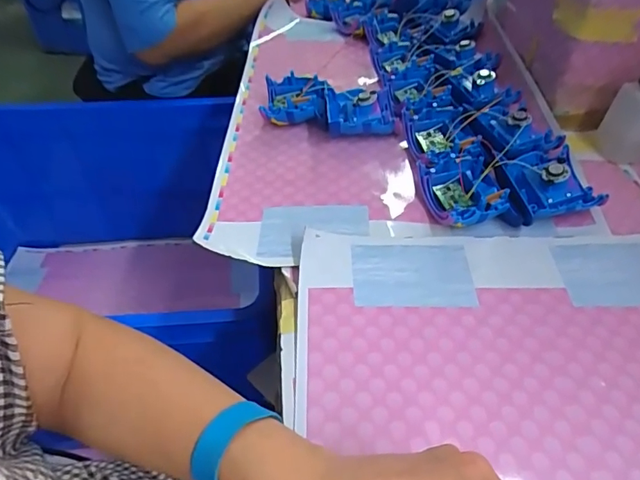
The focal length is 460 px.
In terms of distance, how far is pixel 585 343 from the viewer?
37.4 cm

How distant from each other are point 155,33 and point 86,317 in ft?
2.034

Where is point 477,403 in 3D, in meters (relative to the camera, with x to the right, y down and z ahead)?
(0.117, 0.122, 0.338)

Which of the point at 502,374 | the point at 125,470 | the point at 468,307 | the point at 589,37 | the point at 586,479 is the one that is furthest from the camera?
the point at 589,37

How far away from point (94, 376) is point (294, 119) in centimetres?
38.3

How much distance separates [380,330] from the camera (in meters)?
0.378

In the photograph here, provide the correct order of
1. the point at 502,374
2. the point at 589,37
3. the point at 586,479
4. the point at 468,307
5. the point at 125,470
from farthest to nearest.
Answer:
1. the point at 589,37
2. the point at 125,470
3. the point at 468,307
4. the point at 502,374
5. the point at 586,479

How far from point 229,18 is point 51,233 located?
1.930 ft

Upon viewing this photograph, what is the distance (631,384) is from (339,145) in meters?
0.370

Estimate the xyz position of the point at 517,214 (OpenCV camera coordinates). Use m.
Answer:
(0.197, -0.026, 0.453)

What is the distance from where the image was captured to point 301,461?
9.01 inches

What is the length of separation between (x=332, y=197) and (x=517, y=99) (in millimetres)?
296

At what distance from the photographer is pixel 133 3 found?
74.6 cm

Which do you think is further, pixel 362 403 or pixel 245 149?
pixel 245 149

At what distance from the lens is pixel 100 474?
421mm

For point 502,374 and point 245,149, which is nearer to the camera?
point 502,374

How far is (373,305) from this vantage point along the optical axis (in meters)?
0.398

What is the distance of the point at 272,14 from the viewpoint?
2.478ft

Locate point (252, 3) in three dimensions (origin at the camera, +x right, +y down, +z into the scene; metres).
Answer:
(-0.128, -0.449, 0.873)

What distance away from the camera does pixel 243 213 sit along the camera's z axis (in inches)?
19.07

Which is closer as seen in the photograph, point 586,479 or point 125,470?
point 586,479

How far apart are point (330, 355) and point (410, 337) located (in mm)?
68

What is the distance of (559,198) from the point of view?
0.454m
